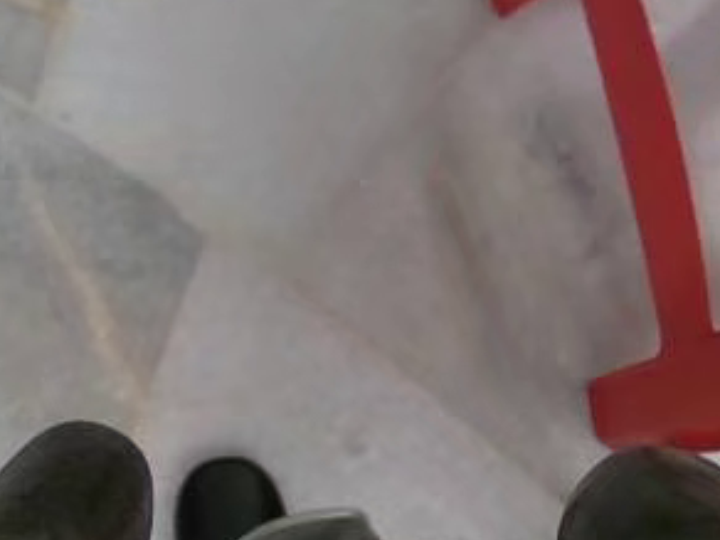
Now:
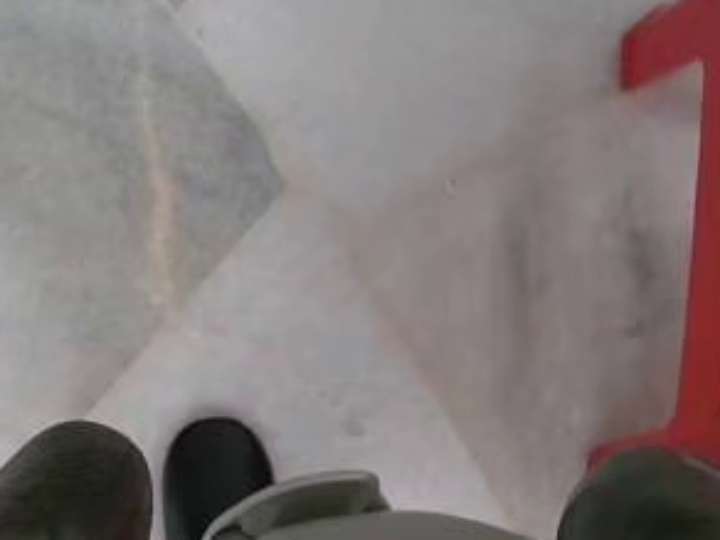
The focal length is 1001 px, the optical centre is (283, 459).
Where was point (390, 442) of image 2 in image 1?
[394, 446]
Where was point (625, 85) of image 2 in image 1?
[501, 12]
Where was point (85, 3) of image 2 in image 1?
out of view
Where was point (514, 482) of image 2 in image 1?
[523, 440]
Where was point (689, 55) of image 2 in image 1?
out of view
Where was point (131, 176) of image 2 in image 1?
[54, 284]
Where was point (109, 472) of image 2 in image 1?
on the gripper
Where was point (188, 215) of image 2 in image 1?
[122, 302]
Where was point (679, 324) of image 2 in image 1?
[632, 228]
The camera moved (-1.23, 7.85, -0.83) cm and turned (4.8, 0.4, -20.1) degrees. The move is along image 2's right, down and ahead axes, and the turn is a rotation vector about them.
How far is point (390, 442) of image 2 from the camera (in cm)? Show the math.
In image 1: (394, 446)
Lens distortion: small
Without the rotation = (394, 446) rotated by (-4.8, -0.4, 20.1) degrees = (371, 566)
Shift in y = 566 - 442 = 124 px
Pixels from centre = 566 - 459 = 107 px
Depth = (focal length · move down - pixels from centre · move ahead) / shift = (1001 · 7.85 - 107 · (-0.83)) / 124 = (7857.85 - (-88.81)) / 124 = 7946.66 / 124 = 64.1 cm
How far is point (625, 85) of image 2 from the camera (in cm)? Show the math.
In image 1: (501, 12)
Lens distortion: small
Without the rotation = (501, 12) rotated by (-4.8, -0.4, 20.1) degrees = (609, 205)
Shift in y = 205 - 85 = 120 px
Pixels from centre = 205 - 459 = -254 px
Depth = (focal length · move down - pixels from centre · move ahead) / shift = (1001 · 7.85 - (-254) · (-0.83)) / 120 = (7857.85 - 210.82) / 120 = 7647.03 / 120 = 63.7 cm
